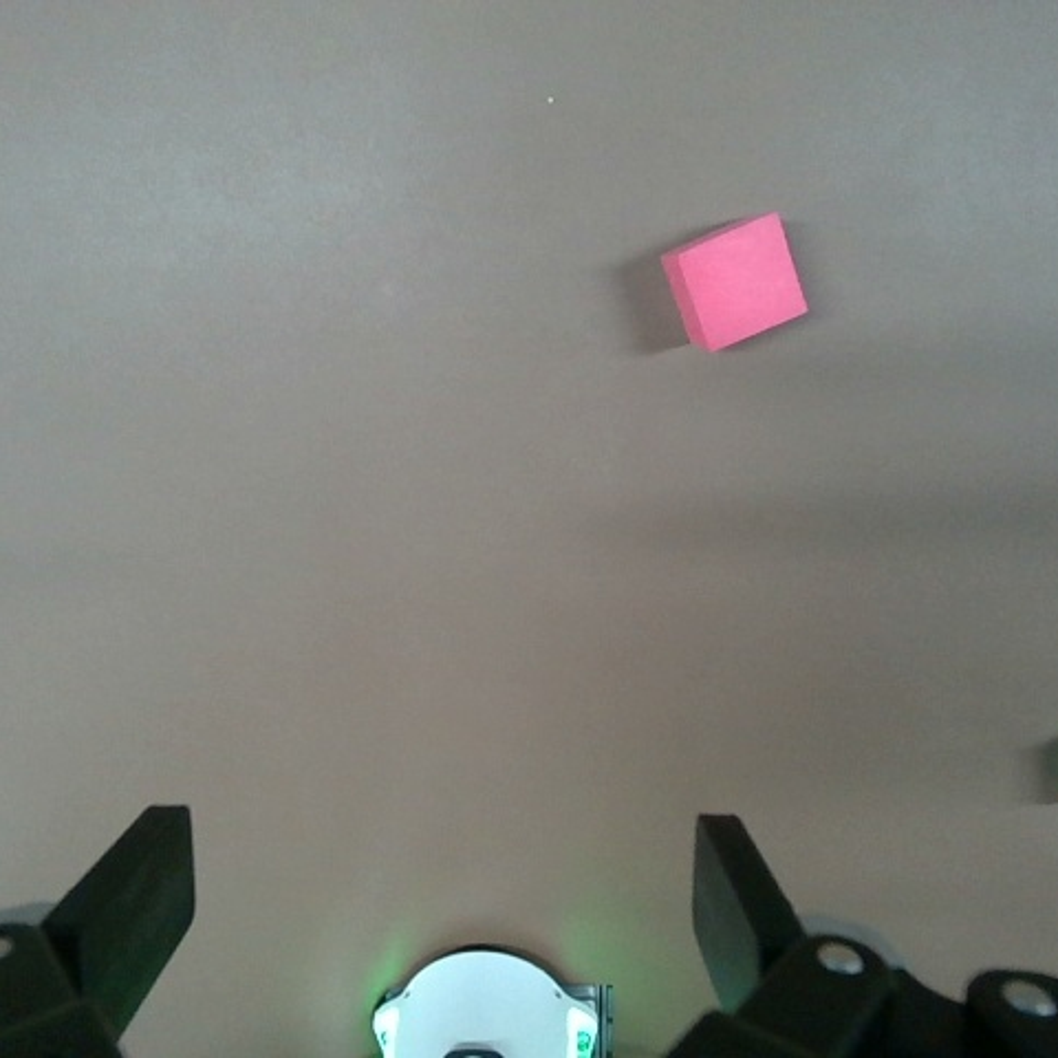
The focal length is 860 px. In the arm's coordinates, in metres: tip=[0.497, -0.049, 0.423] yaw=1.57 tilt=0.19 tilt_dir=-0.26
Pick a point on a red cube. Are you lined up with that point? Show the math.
Red cube: at (739, 281)
Where the gripper would land: (513, 460)
Offset right in the image ~ 0.132 m
Offset up in the image ~ 0.113 m
Image right, in the arm's axes = (cos(yaw), sin(yaw)) = (cos(1.57), sin(1.57)) = (0.001, 1.000)
Image up, in the arm's axes = (-sin(yaw), cos(yaw)) = (-1.000, 0.001)
Move = offset right * image right + offset up * image up = 0.132 * (0.001, 1.000) + 0.113 * (-1.000, 0.001) = (-0.113, 0.132) m
New position = tip + move = (0.497, -0.049) + (-0.113, 0.132) = (0.384, 0.083) m
Length of the move = sqrt((-0.113)**2 + 0.132**2) = 0.174 m
Lined up (within 0.02 m)? 0.174 >= 0.02, so no
